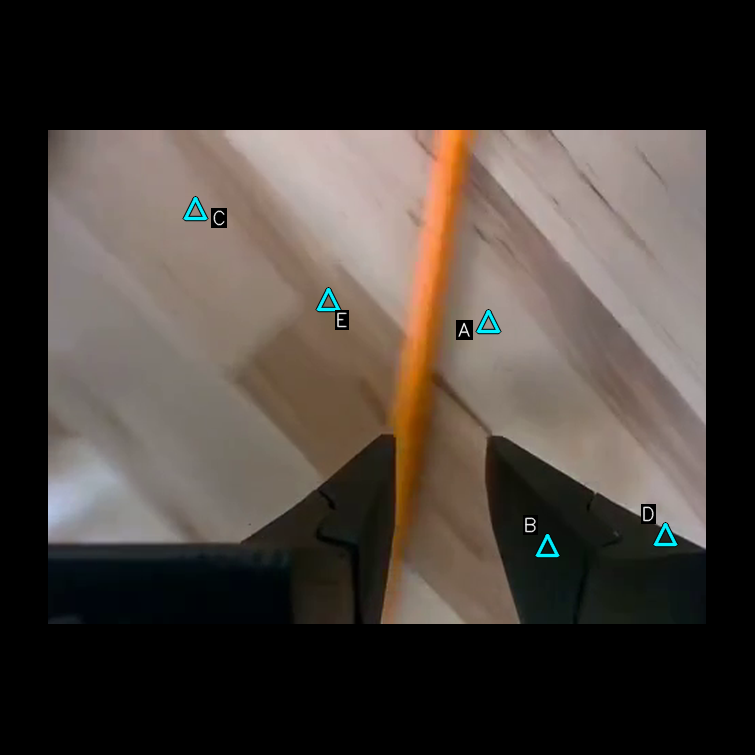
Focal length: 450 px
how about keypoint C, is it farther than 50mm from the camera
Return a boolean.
true

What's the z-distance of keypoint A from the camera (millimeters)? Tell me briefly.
Roughly 118mm from the viewpoint.

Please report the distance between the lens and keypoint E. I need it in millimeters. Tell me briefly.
It's roughly 121mm from the lens.

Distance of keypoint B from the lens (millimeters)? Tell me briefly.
Depth: 66mm.

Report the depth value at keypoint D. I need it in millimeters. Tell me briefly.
Around 58mm.

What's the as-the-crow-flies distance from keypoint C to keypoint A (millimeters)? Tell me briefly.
Estimated: 84mm.

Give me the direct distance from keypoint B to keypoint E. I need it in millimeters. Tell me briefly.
That's roughly 82mm.

